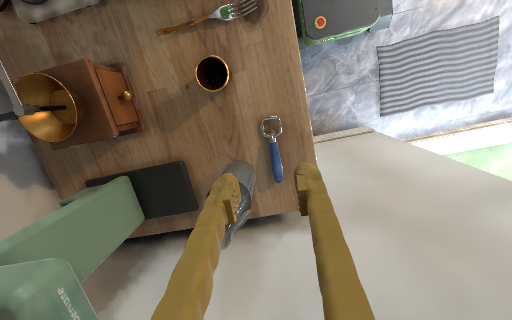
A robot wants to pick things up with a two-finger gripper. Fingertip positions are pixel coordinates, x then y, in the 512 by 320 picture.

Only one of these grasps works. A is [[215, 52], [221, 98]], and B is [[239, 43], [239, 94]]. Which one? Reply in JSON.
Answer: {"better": "A", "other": "slips"}

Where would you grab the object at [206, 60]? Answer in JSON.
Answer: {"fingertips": [[213, 97], [223, 54]]}

